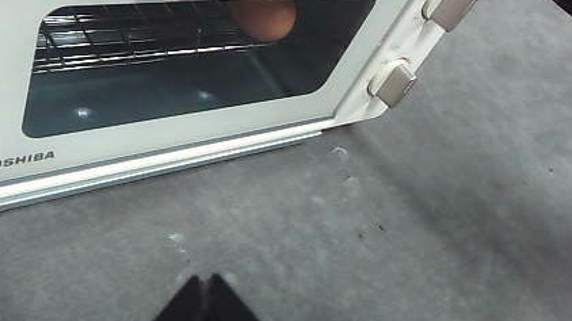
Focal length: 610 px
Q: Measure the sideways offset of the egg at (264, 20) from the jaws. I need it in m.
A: Right by 0.033 m.
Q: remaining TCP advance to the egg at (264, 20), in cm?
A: Approx. 26.2 cm.
